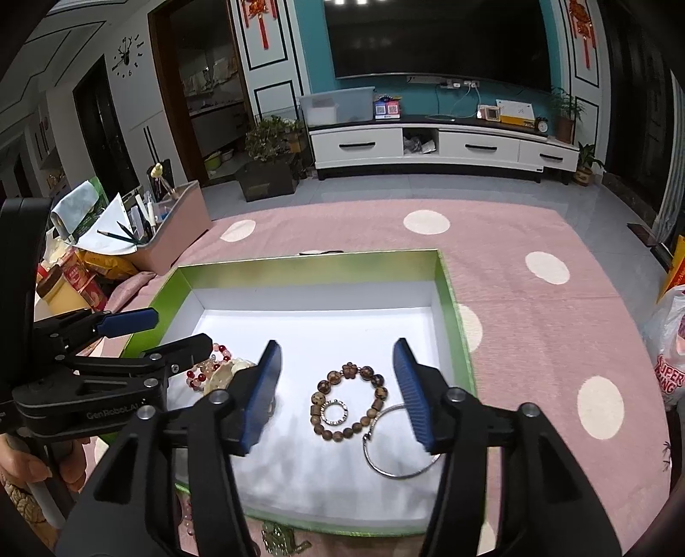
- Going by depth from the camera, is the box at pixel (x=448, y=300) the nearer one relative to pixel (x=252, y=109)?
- yes
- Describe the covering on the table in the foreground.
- pink cloth with white spots
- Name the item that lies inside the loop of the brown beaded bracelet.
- a small silver-coloured ring
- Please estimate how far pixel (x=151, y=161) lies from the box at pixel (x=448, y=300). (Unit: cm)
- 310.9 cm
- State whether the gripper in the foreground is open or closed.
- open
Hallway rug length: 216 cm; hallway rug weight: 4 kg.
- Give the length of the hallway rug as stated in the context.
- 216 cm
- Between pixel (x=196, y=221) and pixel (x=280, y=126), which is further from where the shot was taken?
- pixel (x=280, y=126)
